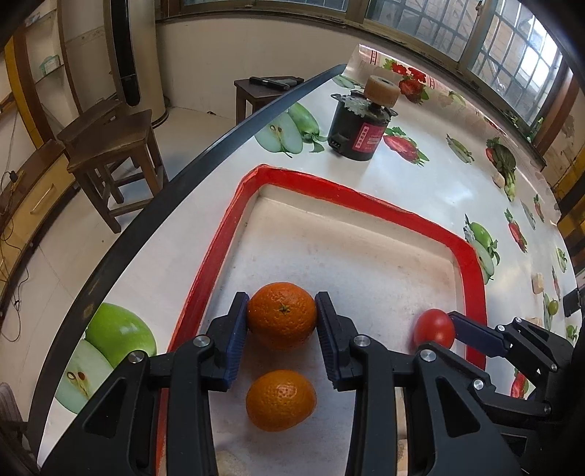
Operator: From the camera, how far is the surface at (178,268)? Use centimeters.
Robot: 12.3
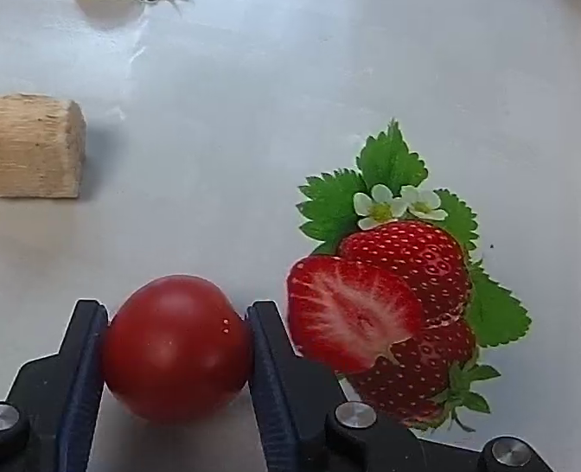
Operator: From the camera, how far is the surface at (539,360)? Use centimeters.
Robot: 14.5
